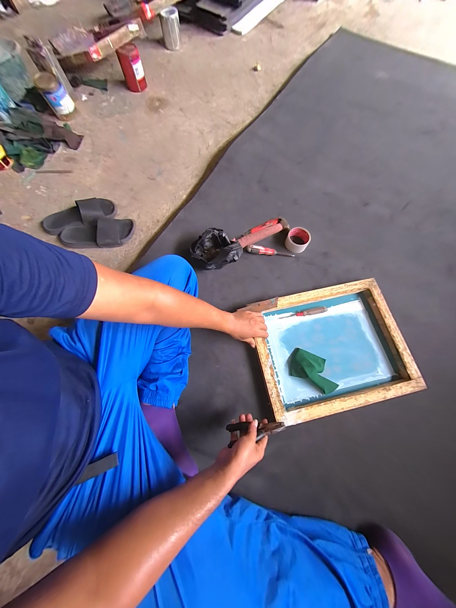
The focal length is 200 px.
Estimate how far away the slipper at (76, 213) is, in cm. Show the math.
Opposite edges: (41, 227), (113, 202)
Real span parallel to the image plane ≈ 30.5 cm
Span in the image = √((113 - 41)² + (227 - 202)²) = 76 px
Distance = focal length × real span / span in the image = 200 × 30.5 / 76 = 80.3 cm
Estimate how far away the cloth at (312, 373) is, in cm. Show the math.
Opposite edges: (288, 358), (338, 386)
Real span parallel to the image plane ≈ 18.2 cm
Span in the image = √((338 - 288)² + (386 - 358)²) = 57 px
Distance = focal length × real span / span in the image = 200 × 18.2 / 57 = 63.9 cm
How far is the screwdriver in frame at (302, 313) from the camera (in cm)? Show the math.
Opposite edges: (278, 318), (327, 308)
Real span parallel to the image plane ≈ 17.8 cm
Span in the image = √((327 - 278)² + (318 - 308)²) = 50 px
Distance = focal length × real span / span in the image = 200 × 17.8 / 50 = 71.2 cm
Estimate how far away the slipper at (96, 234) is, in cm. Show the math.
Opposite edges: (59, 233), (133, 232)
Real span parallel to the image plane ≈ 29.3 cm
Span in the image = √((133 - 59)² + (233 - 232)²) = 74 px
Distance = focal length × real span / span in the image = 200 × 29.3 / 74 = 79.2 cm
